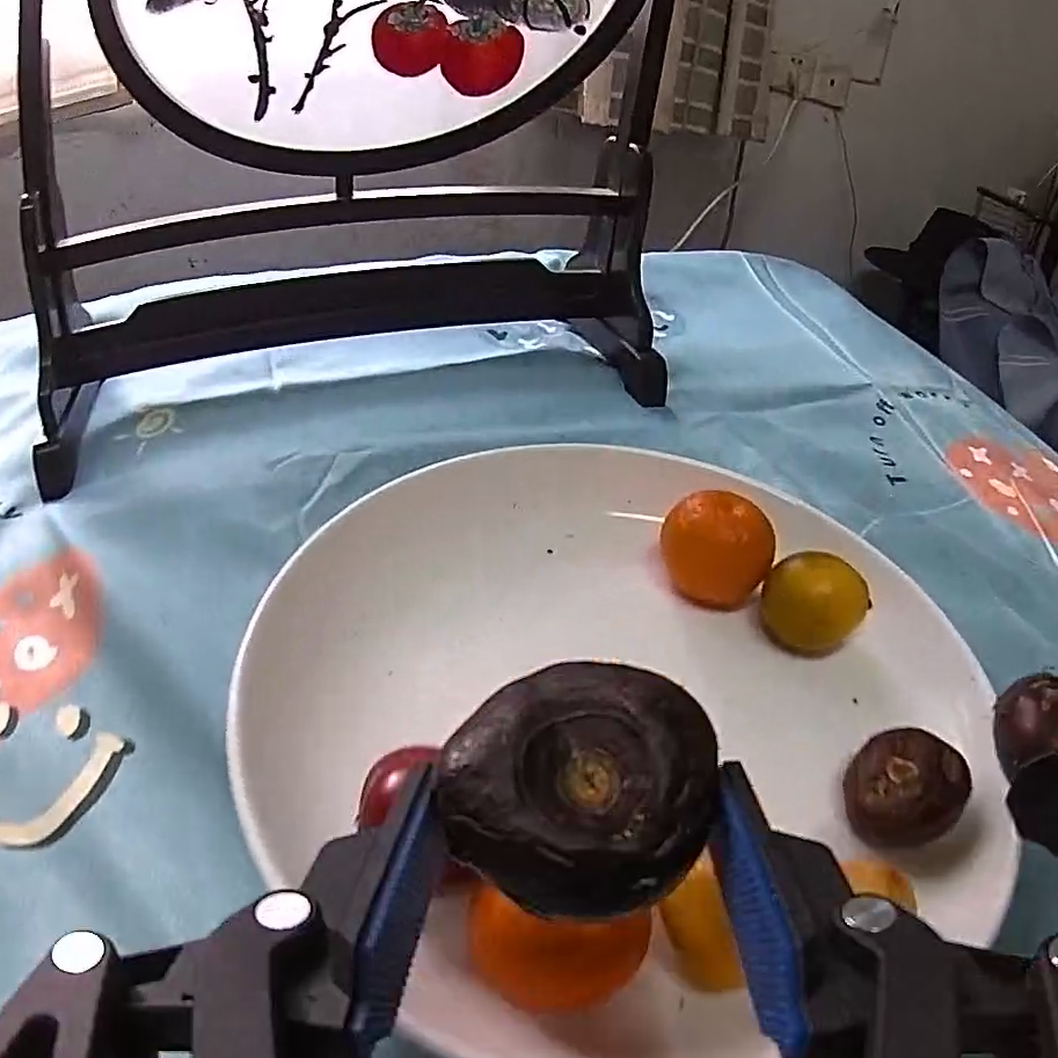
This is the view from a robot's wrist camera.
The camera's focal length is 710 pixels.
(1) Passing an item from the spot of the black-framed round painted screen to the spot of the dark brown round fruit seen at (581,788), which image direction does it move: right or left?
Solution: Right.
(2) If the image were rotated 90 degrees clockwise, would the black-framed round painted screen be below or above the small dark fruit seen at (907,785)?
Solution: Above.
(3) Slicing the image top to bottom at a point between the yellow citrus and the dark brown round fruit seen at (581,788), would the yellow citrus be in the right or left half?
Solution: Right.
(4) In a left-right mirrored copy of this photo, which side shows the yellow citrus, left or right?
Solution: Left.
